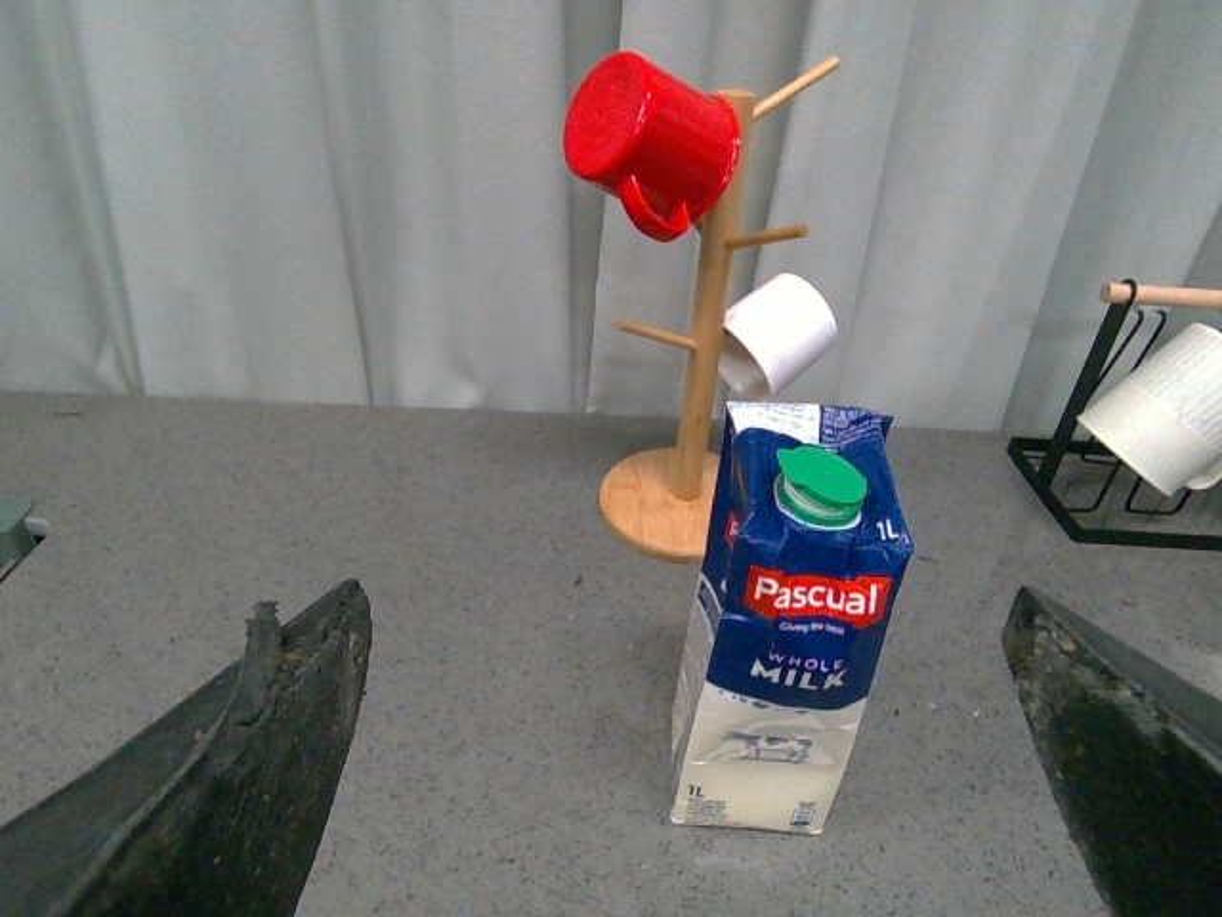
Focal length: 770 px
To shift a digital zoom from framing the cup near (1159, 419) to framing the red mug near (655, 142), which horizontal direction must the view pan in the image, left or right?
left
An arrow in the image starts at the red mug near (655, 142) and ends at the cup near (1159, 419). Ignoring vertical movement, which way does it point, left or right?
right
